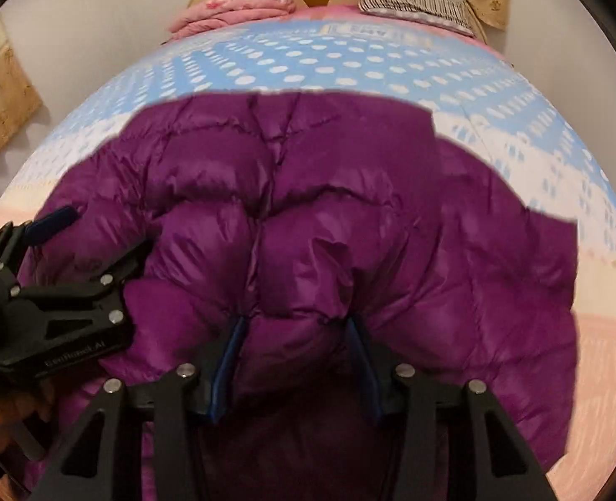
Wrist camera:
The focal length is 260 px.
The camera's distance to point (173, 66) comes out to 38.3 centimeters.
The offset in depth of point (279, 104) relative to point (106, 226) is 5.1 centimeters.
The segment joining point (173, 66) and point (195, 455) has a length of 61.0 centimeters.
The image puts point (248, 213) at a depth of 12.1 centimeters.
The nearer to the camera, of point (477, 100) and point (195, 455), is point (195, 455).
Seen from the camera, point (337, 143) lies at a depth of 13.5 centimeters.
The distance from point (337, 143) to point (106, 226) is 14.1 centimeters.
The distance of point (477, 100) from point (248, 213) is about 30.7 centimeters.
